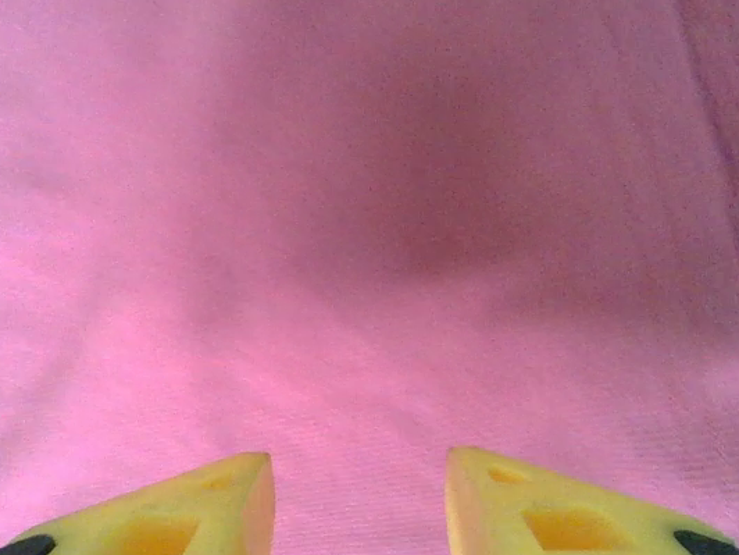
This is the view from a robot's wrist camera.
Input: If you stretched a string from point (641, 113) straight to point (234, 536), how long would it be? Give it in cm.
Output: 10.2
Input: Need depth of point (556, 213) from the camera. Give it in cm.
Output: 11.5
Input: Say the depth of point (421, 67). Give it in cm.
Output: 11.5
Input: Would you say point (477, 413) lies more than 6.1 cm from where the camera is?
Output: yes
